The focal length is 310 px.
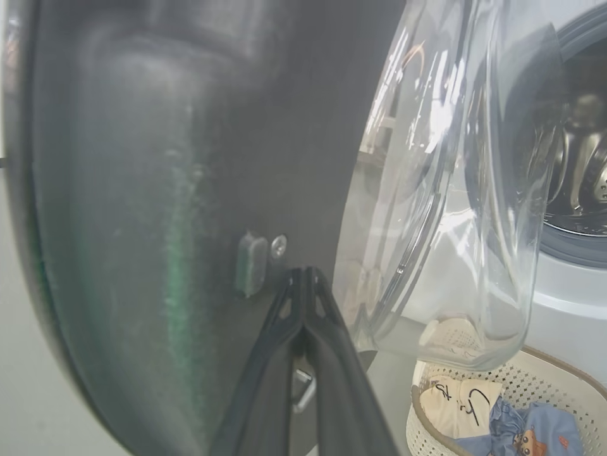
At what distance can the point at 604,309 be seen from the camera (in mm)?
438

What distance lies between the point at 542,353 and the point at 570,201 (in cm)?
37.8

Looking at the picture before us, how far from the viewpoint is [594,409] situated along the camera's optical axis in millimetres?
440

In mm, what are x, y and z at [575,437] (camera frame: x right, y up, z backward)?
(397, -306, -430)

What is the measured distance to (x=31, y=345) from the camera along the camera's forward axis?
59.6 centimetres

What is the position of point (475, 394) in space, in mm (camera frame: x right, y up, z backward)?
(277, -268, -494)

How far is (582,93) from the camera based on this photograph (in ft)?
1.81

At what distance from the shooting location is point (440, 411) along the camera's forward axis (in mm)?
475

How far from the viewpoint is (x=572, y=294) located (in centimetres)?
45.7

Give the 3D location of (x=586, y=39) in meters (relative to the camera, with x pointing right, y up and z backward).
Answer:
(0.313, 0.209, -0.317)

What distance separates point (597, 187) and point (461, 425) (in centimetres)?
56.8

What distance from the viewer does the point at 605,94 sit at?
0.54 meters

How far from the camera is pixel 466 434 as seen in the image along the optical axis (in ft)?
1.47

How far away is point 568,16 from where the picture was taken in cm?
31.2

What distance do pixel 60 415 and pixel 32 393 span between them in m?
0.08

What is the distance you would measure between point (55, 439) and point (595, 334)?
85.4 centimetres
